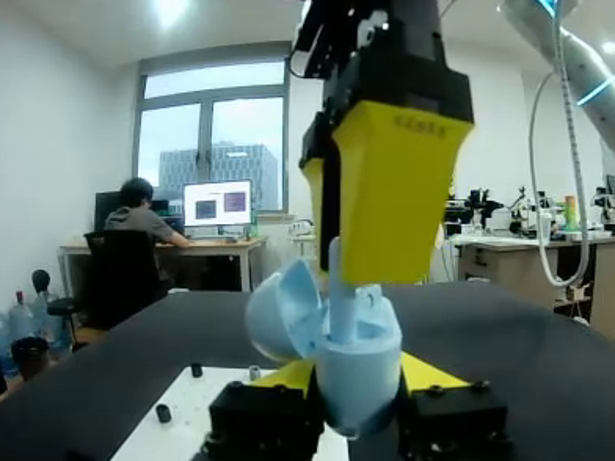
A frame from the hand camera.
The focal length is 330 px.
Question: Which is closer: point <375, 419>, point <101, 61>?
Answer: Point <375, 419>.

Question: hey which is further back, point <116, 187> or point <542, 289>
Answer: Point <116, 187>.

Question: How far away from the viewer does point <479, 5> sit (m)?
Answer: 1.86 m.

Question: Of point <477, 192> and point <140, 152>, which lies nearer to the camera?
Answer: Point <477, 192>.

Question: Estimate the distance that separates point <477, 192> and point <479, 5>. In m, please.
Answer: 1.61 m.

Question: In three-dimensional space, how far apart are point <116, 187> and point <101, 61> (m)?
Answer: 1.29 m.

